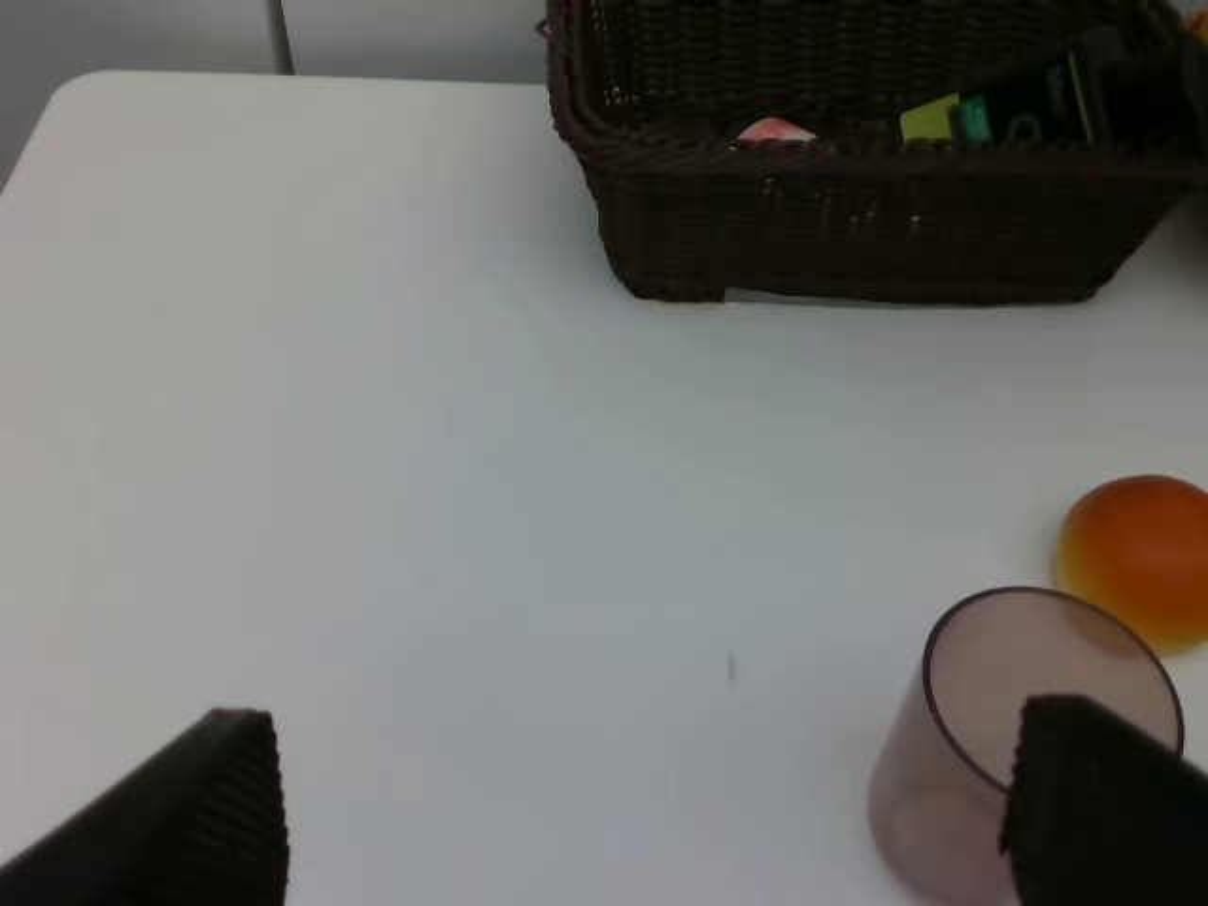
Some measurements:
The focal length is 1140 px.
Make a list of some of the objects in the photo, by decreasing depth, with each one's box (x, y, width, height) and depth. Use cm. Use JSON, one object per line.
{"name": "pink object", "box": [738, 117, 79, 25], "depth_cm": 57.0}
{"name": "dark brown wicker basket", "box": [547, 0, 657, 304], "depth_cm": 46.9}
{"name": "orange fruit", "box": [1055, 476, 153, 177], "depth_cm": 40.6}
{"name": "pink object", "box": [868, 587, 315, 319], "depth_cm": 30.7}

